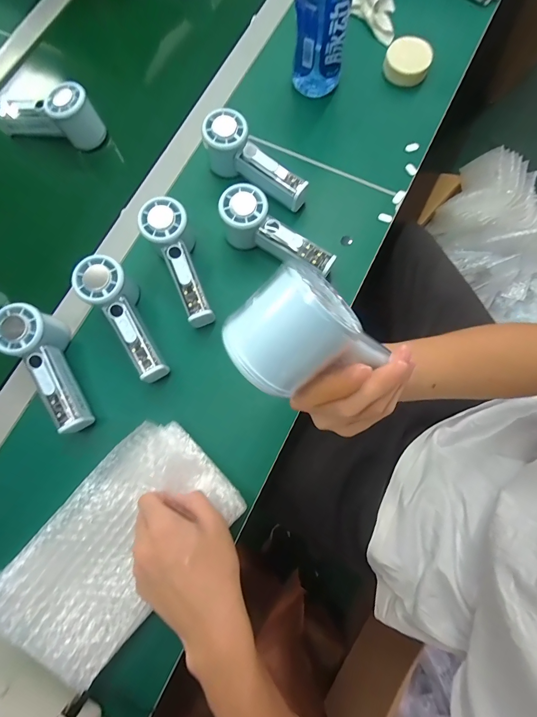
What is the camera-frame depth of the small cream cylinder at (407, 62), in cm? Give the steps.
Edges: (407, 35), (407, 87)
Actual size across the line of sight ≈ 7.6 cm
Size in pixels = 87 − 35 = 52 px
Focal length ≈ 340 px
Distance = focal length × actual size ÷ size in pixels = 340 × 7.6 ÷ 52 = 49.7 cm
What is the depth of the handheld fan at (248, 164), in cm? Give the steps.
Edges: (205, 118), (296, 212)
Actual size across the line of sight ≈ 17.2 cm
Size in pixels = √((296 − 205)² + (212 − 118)²) = 131 px
Distance = focal length × actual size ÷ size in pixels = 340 × 17.2 ÷ 131 = 44.6 cm
